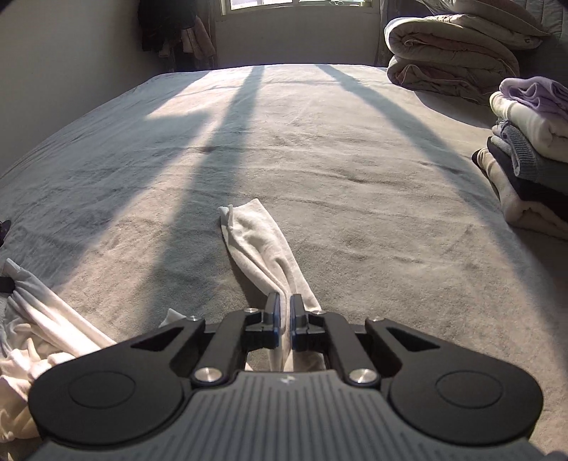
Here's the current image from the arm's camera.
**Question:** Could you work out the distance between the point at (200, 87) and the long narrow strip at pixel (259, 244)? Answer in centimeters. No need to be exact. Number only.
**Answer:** 94

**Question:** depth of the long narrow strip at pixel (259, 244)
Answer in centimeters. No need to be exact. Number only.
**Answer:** 20

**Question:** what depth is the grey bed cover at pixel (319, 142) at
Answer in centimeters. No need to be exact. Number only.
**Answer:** 38

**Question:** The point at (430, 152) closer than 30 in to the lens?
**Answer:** yes

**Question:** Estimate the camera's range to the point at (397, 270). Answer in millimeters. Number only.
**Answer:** 193

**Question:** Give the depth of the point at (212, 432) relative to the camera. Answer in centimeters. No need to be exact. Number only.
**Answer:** 4

